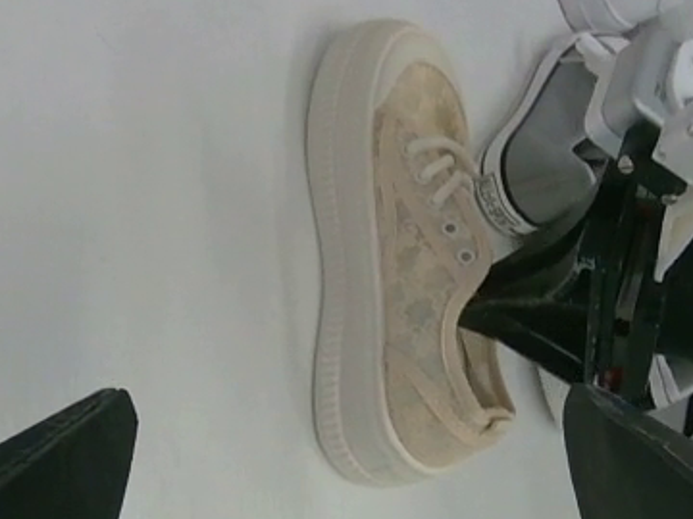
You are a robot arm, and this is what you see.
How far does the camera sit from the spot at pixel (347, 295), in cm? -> Around 37.3 centimeters.
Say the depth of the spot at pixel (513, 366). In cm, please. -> 50.4 centimeters from the camera.
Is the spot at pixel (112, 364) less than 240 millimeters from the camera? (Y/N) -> N
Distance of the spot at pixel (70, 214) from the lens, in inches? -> 12.1 inches.
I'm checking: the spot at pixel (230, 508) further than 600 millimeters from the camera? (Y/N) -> N
